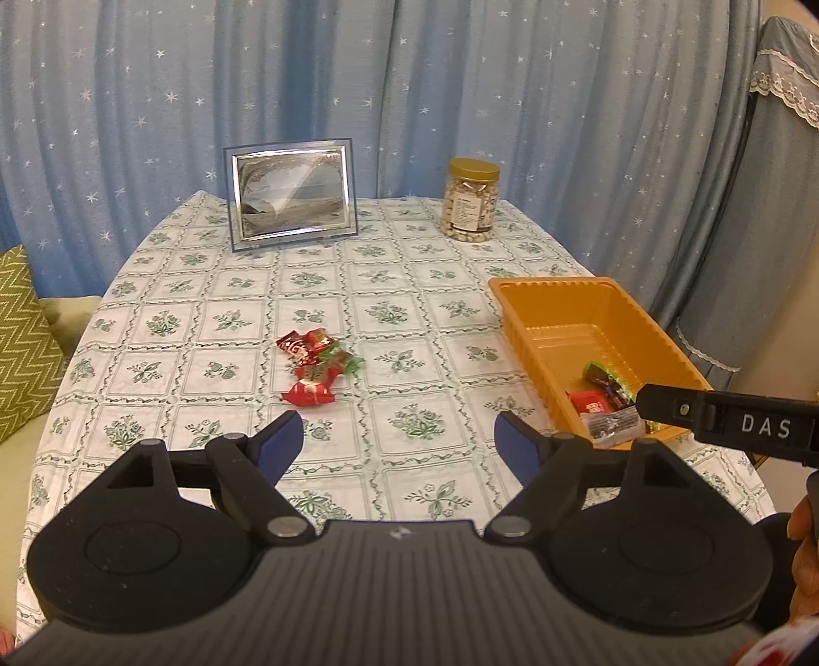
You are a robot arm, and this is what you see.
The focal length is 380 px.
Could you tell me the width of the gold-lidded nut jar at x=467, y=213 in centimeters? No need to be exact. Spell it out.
nine centimetres
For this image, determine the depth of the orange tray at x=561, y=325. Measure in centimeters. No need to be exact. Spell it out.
fifty centimetres
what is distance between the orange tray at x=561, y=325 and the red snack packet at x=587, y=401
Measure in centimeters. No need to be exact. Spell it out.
sixteen centimetres
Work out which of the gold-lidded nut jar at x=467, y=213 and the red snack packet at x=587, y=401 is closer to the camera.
the red snack packet
